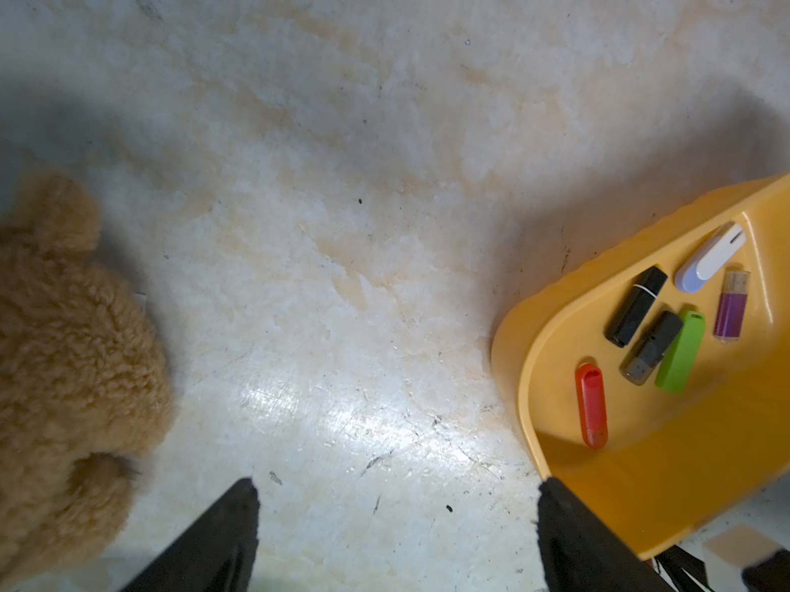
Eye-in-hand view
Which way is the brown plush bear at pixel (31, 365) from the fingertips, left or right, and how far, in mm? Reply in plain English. The left/right gap between the gripper fingers and the brown plush bear at pixel (31, 365) measures 146 millimetres left.
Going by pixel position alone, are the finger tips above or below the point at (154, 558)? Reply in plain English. The finger tips appear above the point at (154, 558) in the camera image.
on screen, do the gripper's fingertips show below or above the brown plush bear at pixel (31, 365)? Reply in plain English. In the image, the gripper's fingertips are below the brown plush bear at pixel (31, 365).
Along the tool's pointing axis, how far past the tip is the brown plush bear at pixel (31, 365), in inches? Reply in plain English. Counting only the direction the gripper points, the brown plush bear at pixel (31, 365) is ahead of the jaw tips by 1.8 inches.
